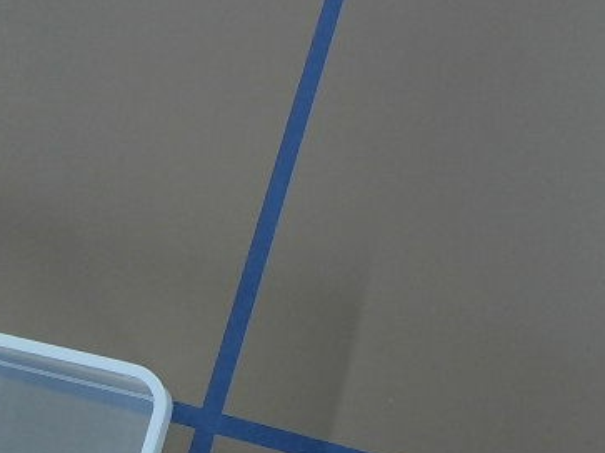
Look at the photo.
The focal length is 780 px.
distance from camera to the point at x=560, y=358? No need to be exact.
approximately 398 millimetres
What's the distance from my viewpoint to the point at x=84, y=204? No need to be exact.
approximately 405 millimetres
Distance of the point at x=2, y=159 from the lens? No need to be exact.
approximately 408 millimetres
I want to know how far the point at x=112, y=115 is from the camera. No need to be exact.
approximately 415 millimetres
The point at x=359, y=308 — depth? No need to be exact.
approximately 399 millimetres
How far off is the point at x=465, y=248 from whoever took this picture? No need to be exact.
approximately 408 millimetres
How far from the camera would you say the point at x=477, y=225 is? No need to be exact.
approximately 410 millimetres
